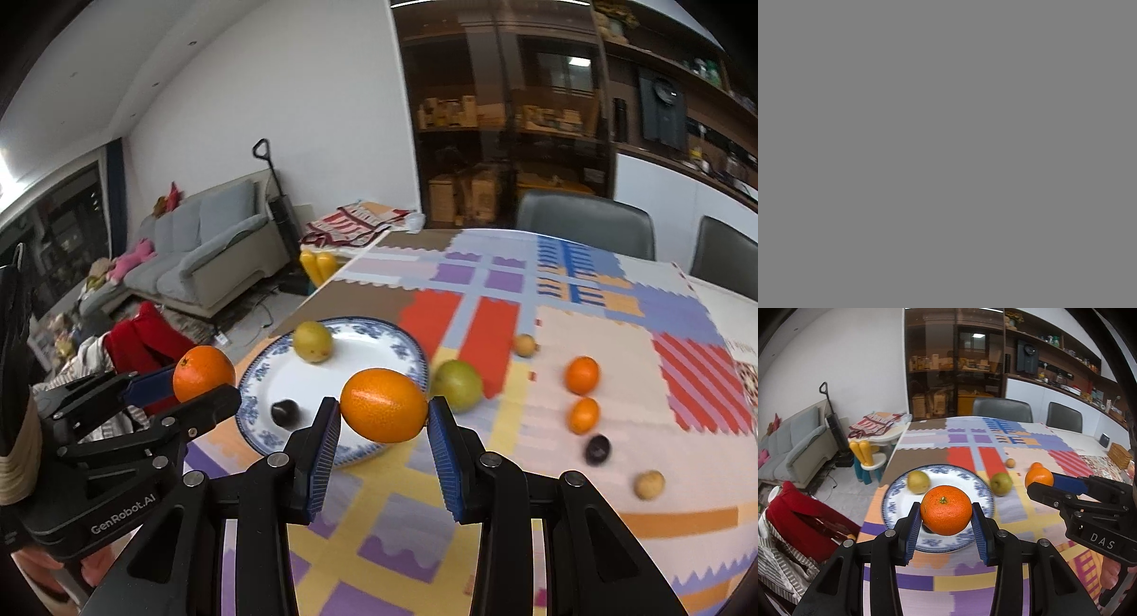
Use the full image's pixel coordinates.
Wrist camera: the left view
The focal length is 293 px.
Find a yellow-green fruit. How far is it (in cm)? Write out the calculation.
Pixel: (311, 342)
Endpoints: (313, 321), (313, 363)
Span in pixels = 363 − 321 = 42 px
True span ≈ 4.9 cm
Distance from the camera = focal length × true span / span in pixels = 293 × 4.9 / 42 = 34.2 cm
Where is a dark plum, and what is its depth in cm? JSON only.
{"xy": [284, 413], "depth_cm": 25.9}
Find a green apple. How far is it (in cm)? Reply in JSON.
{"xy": [456, 383], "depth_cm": 24.1}
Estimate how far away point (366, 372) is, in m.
0.119
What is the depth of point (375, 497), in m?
0.207
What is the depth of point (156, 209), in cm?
249.8
